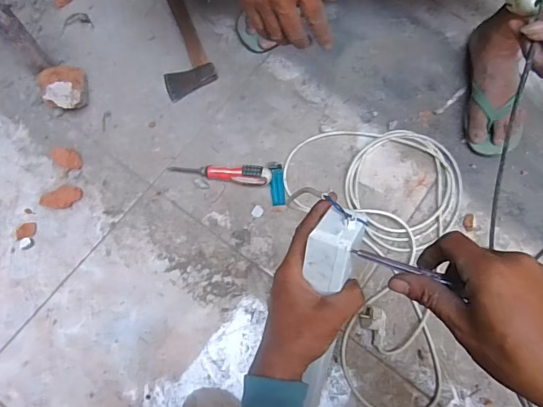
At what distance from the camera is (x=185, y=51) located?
81.9 centimetres

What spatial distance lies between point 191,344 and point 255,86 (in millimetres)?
481

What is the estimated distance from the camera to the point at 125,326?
0.67 metres

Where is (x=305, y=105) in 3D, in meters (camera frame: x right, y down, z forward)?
(0.065, -0.186, 0.788)

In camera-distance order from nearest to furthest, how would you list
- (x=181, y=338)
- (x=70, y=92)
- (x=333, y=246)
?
(x=333, y=246)
(x=181, y=338)
(x=70, y=92)

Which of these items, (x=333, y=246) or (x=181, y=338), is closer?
(x=333, y=246)

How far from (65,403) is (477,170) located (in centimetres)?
78.3

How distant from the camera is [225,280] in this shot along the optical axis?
2.264ft

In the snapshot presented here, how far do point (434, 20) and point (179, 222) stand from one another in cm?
65.0

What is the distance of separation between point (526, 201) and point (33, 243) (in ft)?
2.79

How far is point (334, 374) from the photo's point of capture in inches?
25.51

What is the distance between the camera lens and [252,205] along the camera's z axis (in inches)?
28.73

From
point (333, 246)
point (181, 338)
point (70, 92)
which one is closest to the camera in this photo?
point (333, 246)

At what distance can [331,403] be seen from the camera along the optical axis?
63.4 cm

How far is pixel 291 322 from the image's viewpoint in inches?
14.04

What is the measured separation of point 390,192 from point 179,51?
0.49 meters

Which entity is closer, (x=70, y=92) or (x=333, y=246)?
(x=333, y=246)

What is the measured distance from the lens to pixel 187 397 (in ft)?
2.08

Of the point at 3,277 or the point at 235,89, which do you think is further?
the point at 235,89

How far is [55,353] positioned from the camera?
653 mm

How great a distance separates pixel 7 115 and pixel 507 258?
84.9 cm

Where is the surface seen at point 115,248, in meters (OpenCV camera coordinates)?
(-0.265, 0.077, 0.709)

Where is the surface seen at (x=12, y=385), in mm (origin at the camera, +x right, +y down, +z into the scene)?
(-396, 279, 640)
